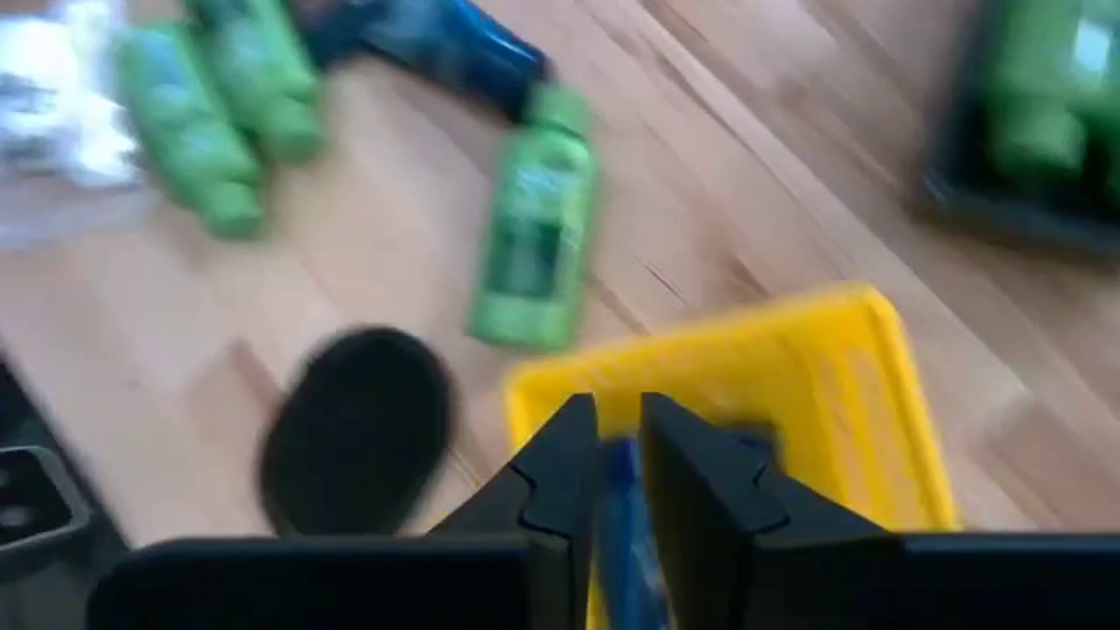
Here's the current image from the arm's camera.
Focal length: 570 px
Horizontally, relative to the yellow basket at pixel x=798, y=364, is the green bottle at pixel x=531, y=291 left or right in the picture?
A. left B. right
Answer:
A
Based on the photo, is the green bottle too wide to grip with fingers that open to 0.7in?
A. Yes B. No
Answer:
A
